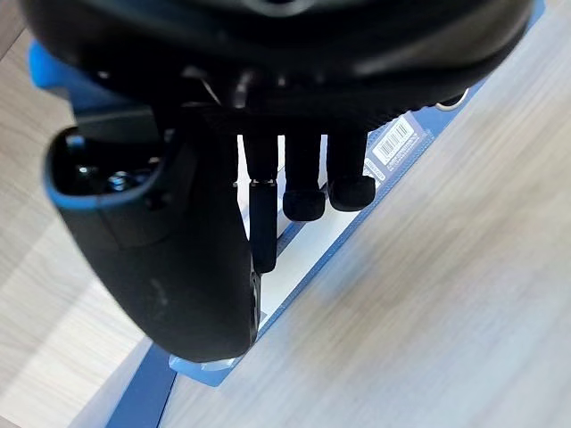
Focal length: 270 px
Operator: Camera distance of the point at (432, 279) in mm?
Robot: 108
Operator: Camera distance of the point at (249, 269) in mm?
Robot: 85
Operator: Camera distance of the point at (398, 165) in mm?
Robot: 183
Operator: Camera distance of the point at (527, 20) in mm?
Robot: 48
